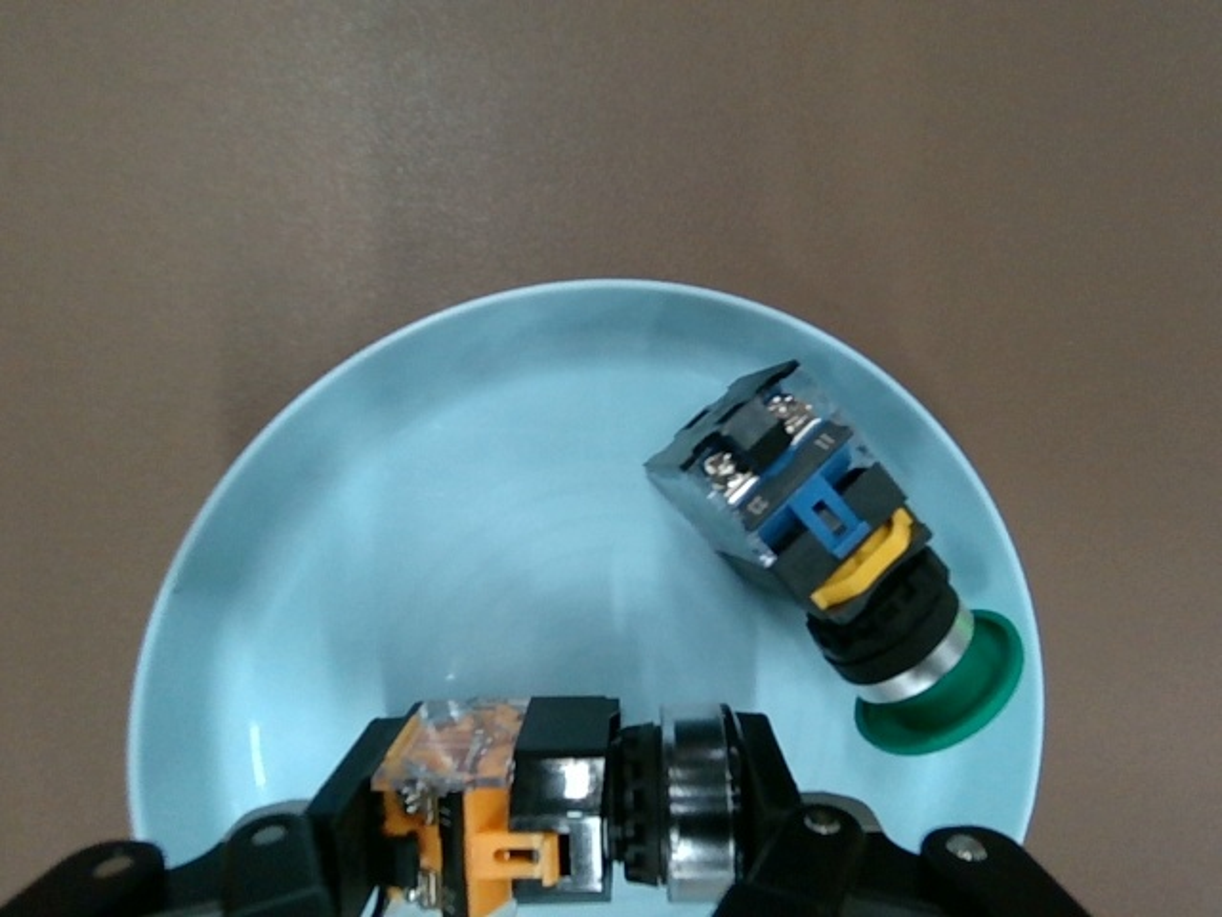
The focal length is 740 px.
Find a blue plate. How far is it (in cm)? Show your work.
Pixel: (443, 526)
Edges: (168, 576), (1016, 558)
Apparent size = √((1016 - 168)² + (576 - 558)²) = 848 px
True size ≈ 16.7 cm
Depth = focal length · true size / apparent size = 740 · 16.7 / 848 = 14.6 cm
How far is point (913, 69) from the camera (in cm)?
16.9
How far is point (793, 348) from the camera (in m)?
0.150
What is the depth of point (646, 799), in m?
0.124
